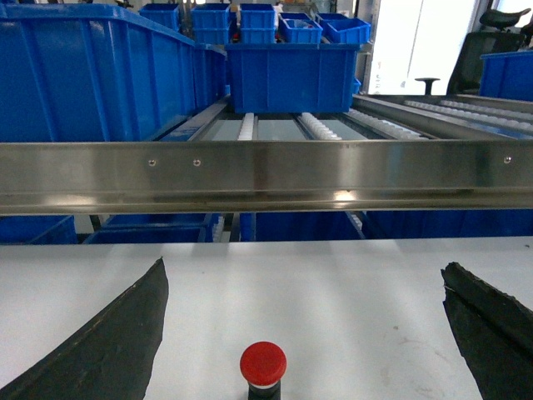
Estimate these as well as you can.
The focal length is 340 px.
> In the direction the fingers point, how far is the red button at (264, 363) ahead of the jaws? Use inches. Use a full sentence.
The remaining forward travel before the fingers are even with the red button at (264, 363) is 3.7 in.
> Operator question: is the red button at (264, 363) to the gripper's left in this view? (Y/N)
Y
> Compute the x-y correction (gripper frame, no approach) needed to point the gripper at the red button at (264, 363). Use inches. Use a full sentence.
It's 0.6 in to the left and 7.0 in down in the gripper's frame.
